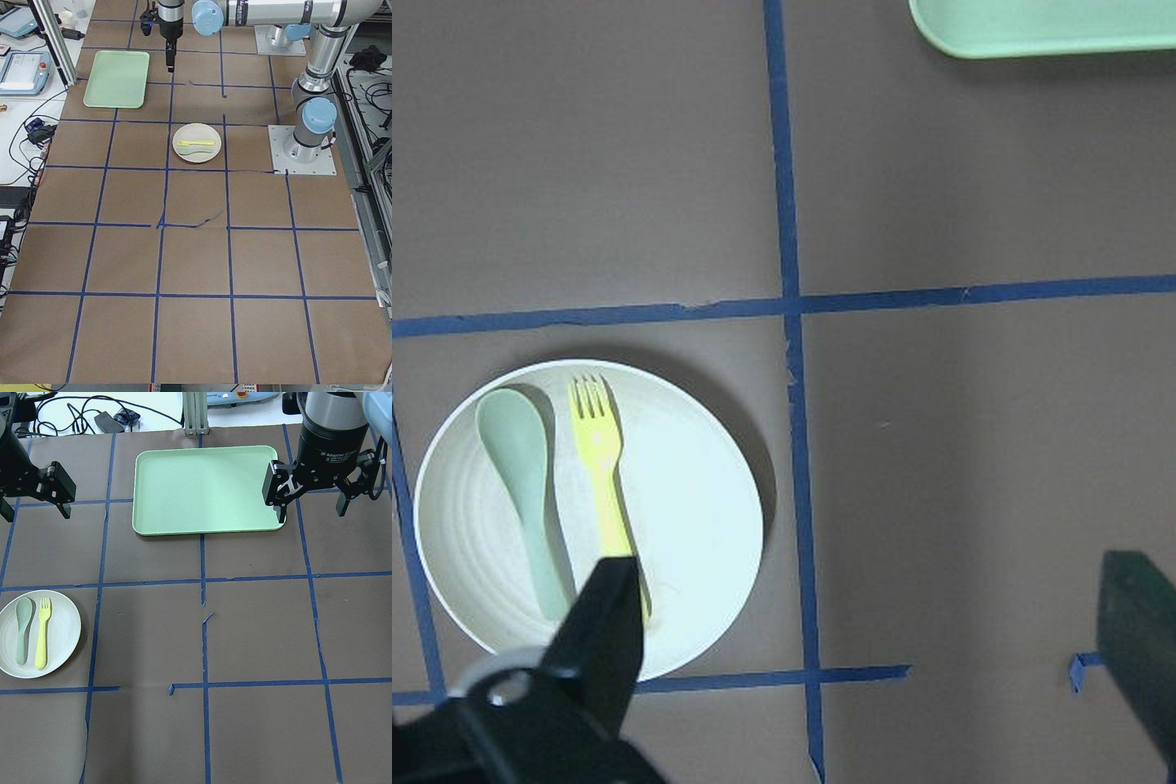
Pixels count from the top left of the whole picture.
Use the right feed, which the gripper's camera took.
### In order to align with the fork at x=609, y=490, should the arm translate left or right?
left

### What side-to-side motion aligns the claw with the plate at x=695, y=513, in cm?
8.9 to the left

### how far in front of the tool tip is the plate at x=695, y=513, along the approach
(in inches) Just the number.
11.2

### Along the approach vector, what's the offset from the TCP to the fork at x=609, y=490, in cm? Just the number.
27.8

